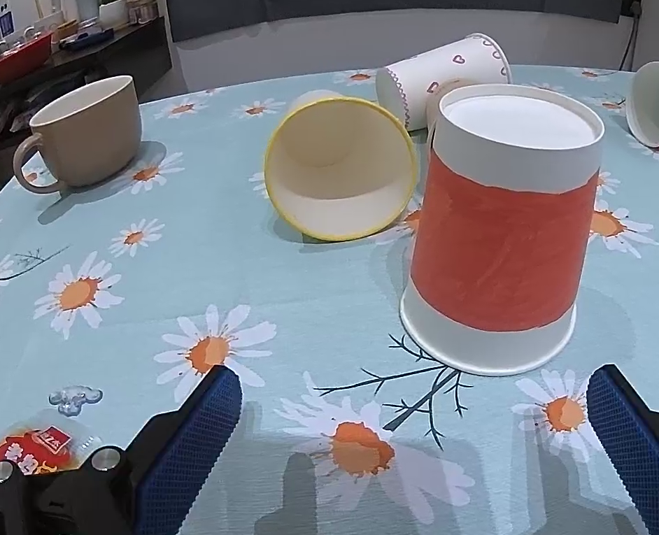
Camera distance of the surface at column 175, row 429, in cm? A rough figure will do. 9 cm
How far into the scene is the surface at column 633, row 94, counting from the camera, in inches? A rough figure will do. 12 in
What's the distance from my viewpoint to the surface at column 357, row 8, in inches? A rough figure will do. 34 in
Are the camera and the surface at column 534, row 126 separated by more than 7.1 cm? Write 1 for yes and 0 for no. 1
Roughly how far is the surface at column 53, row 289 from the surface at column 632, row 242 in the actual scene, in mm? 339 mm
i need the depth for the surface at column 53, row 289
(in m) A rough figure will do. 0.22 m
